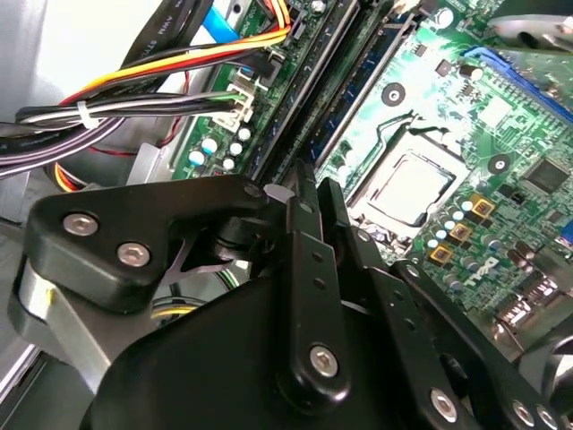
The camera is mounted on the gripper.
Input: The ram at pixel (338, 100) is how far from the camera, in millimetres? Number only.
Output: 172
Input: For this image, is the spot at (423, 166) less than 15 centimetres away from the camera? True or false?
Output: false
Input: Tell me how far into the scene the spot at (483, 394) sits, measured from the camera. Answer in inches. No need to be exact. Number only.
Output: 3
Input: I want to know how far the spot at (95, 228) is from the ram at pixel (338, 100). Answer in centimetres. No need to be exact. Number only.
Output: 13
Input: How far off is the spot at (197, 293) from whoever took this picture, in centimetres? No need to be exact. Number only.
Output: 25
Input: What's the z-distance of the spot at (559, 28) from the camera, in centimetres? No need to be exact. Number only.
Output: 11
